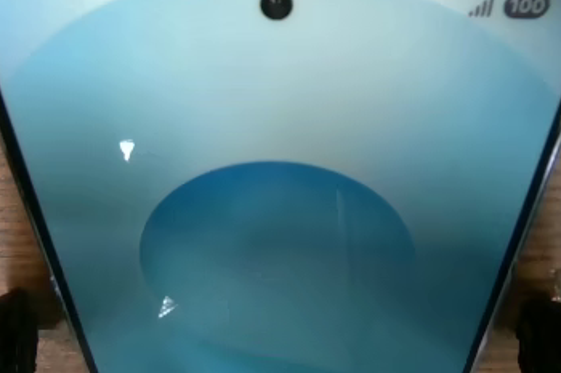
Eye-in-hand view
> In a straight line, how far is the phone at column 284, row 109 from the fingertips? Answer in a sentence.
The gap from the gripper tips to the phone at column 284, row 109 is around 4.8 cm.
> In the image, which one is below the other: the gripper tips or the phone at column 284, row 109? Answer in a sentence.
In the image, the gripper tips are below the phone at column 284, row 109.
